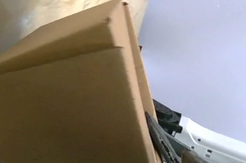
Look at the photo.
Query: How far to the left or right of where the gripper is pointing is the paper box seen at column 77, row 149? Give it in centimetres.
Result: The lateral offset of the paper box seen at column 77, row 149 from the gripper fingertips is 0.7 cm to the left.
